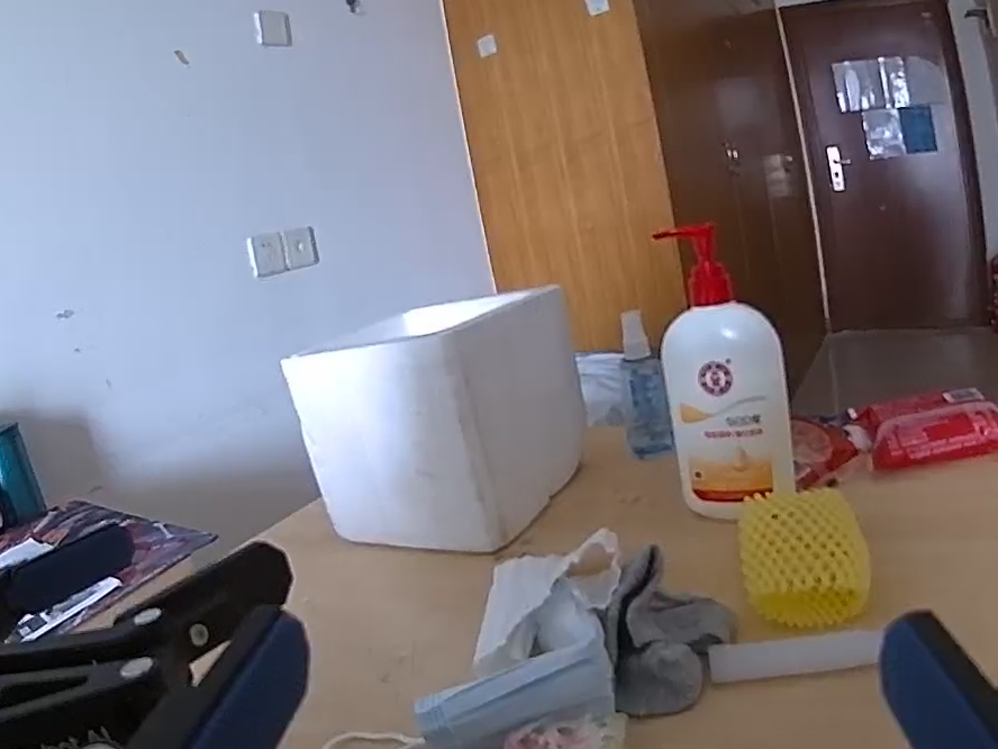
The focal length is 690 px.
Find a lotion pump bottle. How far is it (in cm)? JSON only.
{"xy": [723, 416], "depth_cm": 43.9}
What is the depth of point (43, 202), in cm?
84.8
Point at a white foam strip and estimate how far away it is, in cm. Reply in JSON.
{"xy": [795, 653], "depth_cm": 30.2}
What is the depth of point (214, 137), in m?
1.162
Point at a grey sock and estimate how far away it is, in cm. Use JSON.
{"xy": [659, 640], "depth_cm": 30.6}
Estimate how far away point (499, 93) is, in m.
1.814
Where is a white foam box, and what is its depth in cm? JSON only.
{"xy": [439, 433], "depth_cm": 45.9}
